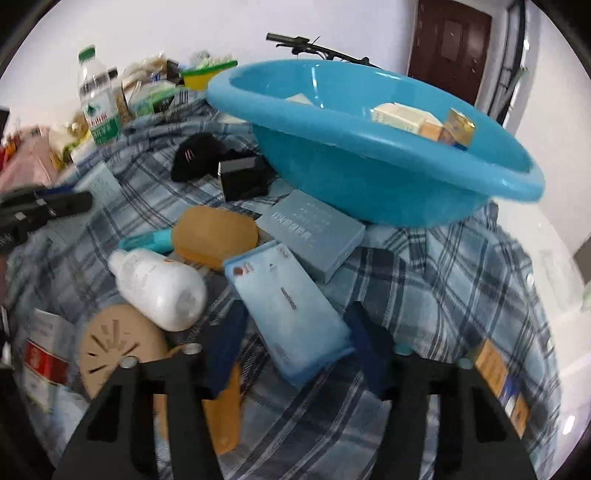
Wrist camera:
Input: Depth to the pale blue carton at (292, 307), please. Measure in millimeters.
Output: 115 mm
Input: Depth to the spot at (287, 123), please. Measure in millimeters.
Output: 86 mm
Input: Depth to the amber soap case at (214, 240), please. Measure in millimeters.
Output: 146 mm
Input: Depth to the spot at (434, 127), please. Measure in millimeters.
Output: 209 mm
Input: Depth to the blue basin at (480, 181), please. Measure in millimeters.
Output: 69 mm
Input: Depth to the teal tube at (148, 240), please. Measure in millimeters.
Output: 153 mm
